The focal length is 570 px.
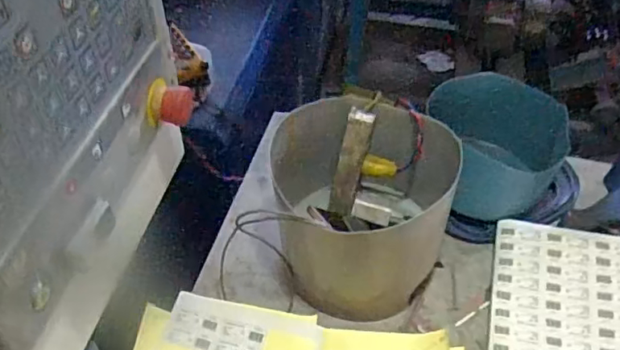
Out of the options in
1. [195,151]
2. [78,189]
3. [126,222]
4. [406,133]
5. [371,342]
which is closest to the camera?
[78,189]

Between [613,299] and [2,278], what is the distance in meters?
0.676

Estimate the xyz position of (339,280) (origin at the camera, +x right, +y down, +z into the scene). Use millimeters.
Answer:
(35, 126, 687)

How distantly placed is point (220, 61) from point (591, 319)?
787mm

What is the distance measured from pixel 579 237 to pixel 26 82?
686mm

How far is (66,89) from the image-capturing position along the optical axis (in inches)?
16.71

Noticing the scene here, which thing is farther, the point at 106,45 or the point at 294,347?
the point at 294,347

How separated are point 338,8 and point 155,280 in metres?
1.319

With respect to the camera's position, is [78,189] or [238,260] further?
[238,260]

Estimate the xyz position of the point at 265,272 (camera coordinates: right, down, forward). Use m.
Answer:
(-0.061, 0.134, 0.787)

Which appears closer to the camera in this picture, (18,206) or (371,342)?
(18,206)

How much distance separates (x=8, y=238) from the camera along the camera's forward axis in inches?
15.04

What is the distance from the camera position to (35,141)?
1.298 feet

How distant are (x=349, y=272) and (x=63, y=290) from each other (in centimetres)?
32.5

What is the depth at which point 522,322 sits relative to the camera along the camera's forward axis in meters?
0.704

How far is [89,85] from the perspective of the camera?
45.6 cm

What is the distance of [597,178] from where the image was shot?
0.899 m

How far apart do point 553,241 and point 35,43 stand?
2.169 feet

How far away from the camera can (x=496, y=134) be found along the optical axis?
0.863 m

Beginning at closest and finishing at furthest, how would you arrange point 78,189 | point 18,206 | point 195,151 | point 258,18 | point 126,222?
point 18,206, point 78,189, point 126,222, point 195,151, point 258,18

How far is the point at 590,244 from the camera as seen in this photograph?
0.759 m

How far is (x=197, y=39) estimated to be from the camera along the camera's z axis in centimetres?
110.1

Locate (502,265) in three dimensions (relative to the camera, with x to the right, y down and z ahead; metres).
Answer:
(0.257, 0.121, 0.763)
